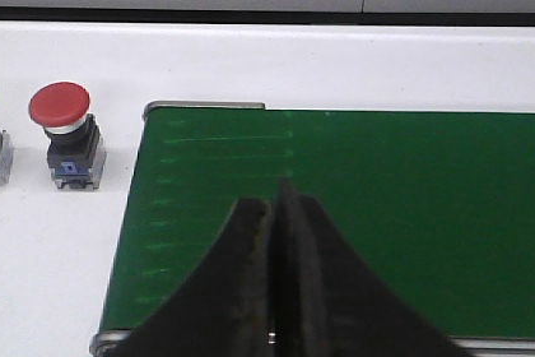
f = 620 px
Q: Say the depth of the red button at (59, 103).
A: 15.9 inches
Q: The red button at (59, 103) width?
A: 1.5 inches
